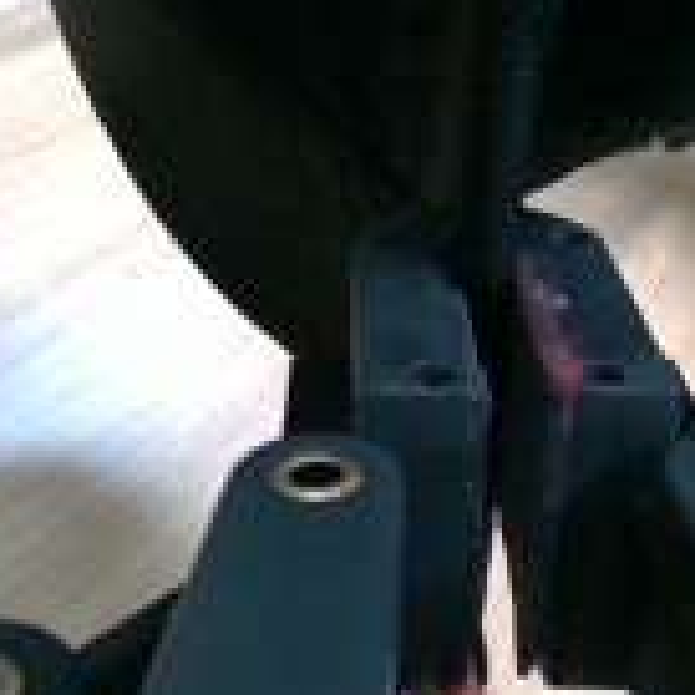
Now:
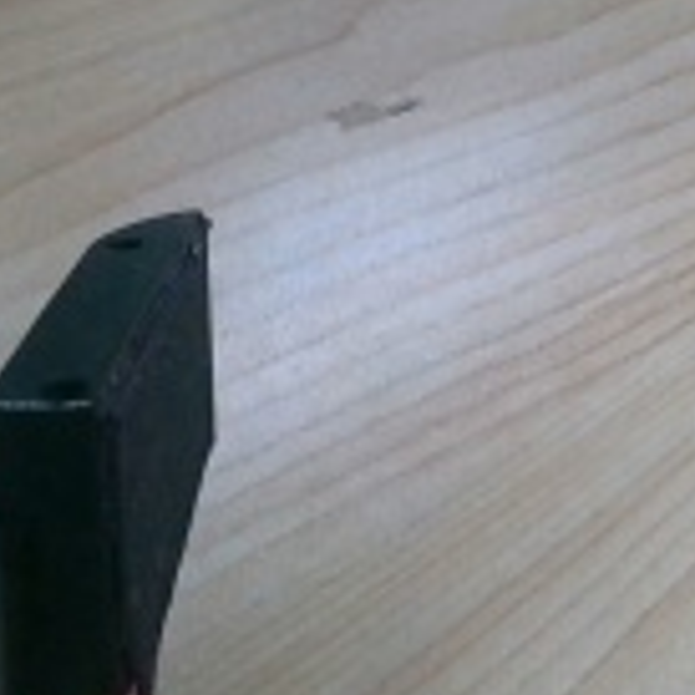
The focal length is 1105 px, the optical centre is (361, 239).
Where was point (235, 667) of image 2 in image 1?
out of view
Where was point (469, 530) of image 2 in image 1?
out of view
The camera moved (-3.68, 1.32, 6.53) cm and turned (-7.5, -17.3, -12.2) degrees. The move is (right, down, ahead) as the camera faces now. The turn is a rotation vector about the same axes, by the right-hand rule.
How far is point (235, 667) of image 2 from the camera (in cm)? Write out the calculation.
Match in image 1: out of view, so can't triangulate
Depth ≈ 15.0 cm
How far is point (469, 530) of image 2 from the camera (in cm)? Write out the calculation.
Match in image 1: out of view, so can't triangulate
Depth ≈ 16.9 cm
